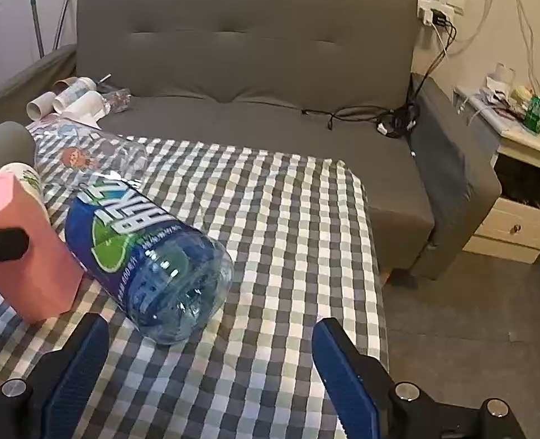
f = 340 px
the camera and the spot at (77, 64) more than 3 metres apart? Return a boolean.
false
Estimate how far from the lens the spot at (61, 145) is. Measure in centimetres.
Maybe 27.2 centimetres.
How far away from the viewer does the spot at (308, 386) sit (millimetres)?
Roughly 194 millimetres.
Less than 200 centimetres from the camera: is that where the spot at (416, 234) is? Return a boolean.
true
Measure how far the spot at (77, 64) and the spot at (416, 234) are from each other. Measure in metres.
Best guess: 1.247 metres.
